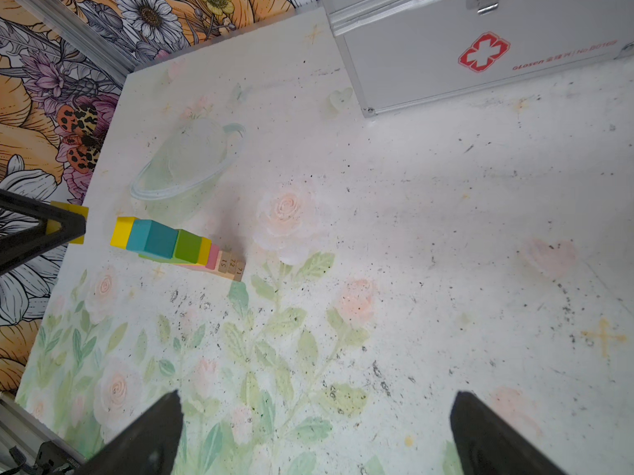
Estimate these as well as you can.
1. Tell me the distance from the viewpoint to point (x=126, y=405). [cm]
Looks like 39.8 centimetres.
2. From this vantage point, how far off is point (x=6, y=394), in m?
The depth is 0.546 metres.
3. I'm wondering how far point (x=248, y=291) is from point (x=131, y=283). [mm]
It comes to 249 millimetres.
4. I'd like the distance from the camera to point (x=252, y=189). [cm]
Point (x=252, y=189) sits about 41.0 centimetres away.
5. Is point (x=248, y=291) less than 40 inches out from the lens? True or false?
true
